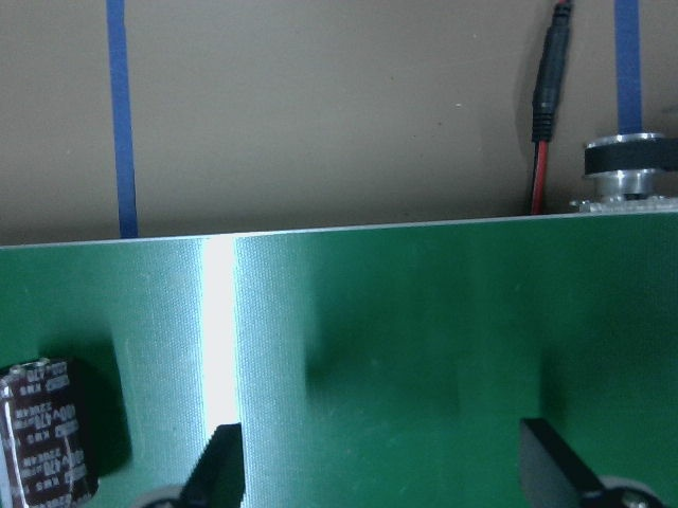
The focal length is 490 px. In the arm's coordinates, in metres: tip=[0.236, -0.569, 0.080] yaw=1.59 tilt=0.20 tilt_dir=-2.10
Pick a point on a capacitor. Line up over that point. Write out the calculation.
Capacitor: pixel (48, 471)
Where the gripper would land: (382, 420)
Gap right in the picture ≈ -0.120 m
Gap up in the picture ≈ -0.017 m
Picture right, in the arm's axes = (cos(yaw), sin(yaw)) = (cos(1.59), sin(1.59)) = (-0.019, 1.000)
Picture up, in the arm's axes = (-sin(yaw), cos(yaw)) = (-1.000, -0.019)
Move = gap right × picture right + gap up × picture up = -0.120 × (-0.019, 1.000) + (-0.017) × (-1.000, -0.019) = (0.019, -0.120) m
New position = tip + move = (0.236, -0.569) + (0.019, -0.120) = (0.255, -0.689) m
Distance to move = √(0.019² + (-0.120)²) = 0.121 m
Lined up to begin with (within 0.02 m)? 0.121 ≥ 0.02, so no
